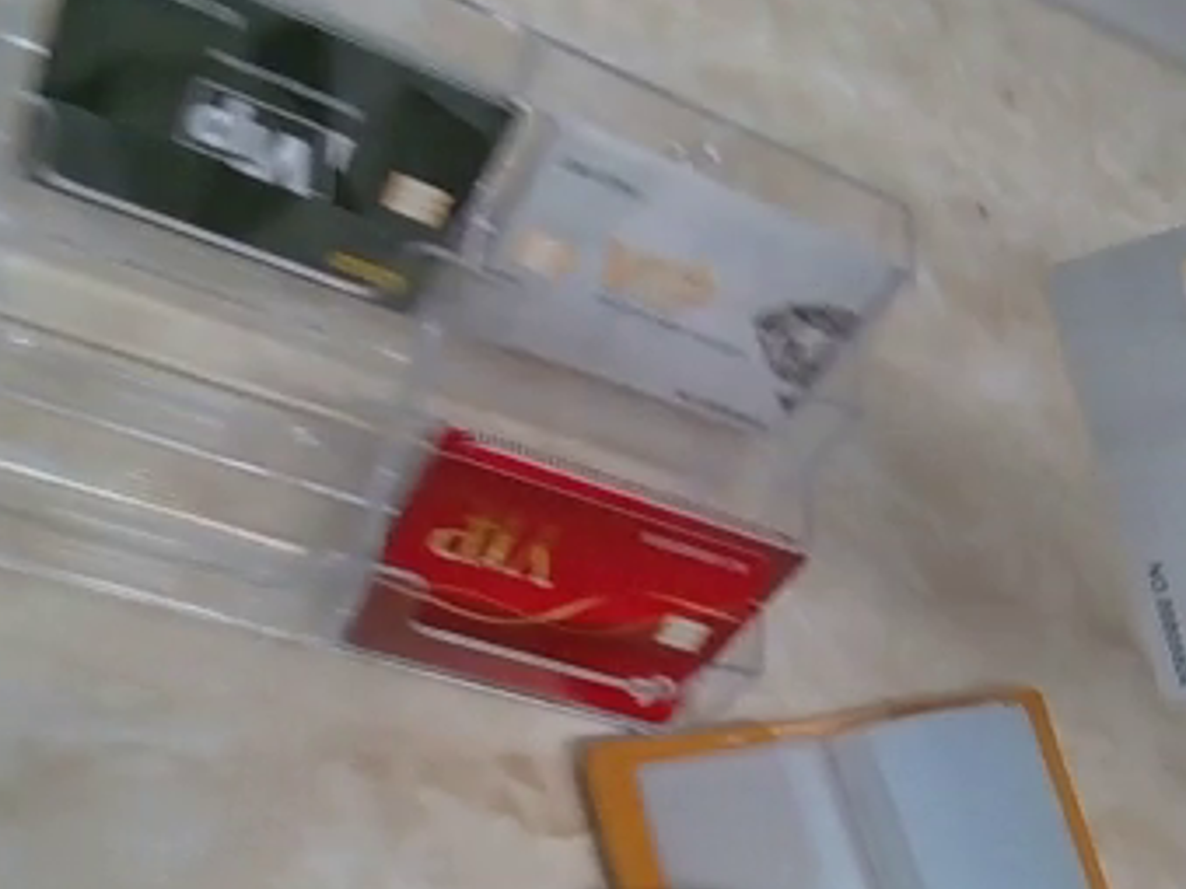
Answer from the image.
Plotting raw top-origin pixel (x, y) centers on a standard y-up chart, which point sits nearer the chart's bottom, the grey VIP credit card at (211, 106) or the red VIP card at (537, 575)?
the grey VIP credit card
If y counts upward from the bottom of the image, does max(y of the grey VIP credit card at (211, 106), y of the red VIP card at (537, 575)) equal the y of the grey VIP credit card at (211, 106)?
yes
Would a rightward swipe starting at the red VIP card at (537, 575), as seen by the camera, head toward the grey VIP credit card at (211, 106)?
no
Nudge the grey VIP credit card at (211, 106) a little leftward in the picture: are the red VIP card at (537, 575) and the grey VIP credit card at (211, 106) then further apart or closer together?
further apart
